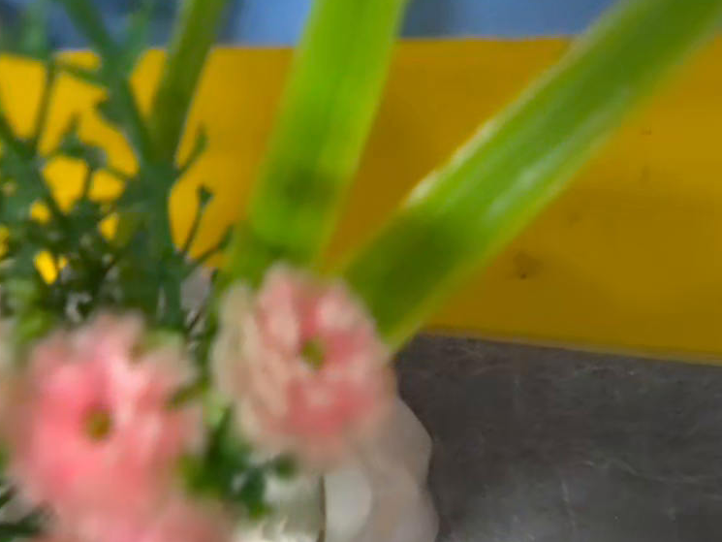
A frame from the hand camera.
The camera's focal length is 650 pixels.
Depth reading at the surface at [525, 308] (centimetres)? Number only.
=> 16.4
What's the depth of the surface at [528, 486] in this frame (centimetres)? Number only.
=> 16.4
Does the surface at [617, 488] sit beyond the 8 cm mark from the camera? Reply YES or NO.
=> YES
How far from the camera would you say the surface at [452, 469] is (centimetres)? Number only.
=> 16.8
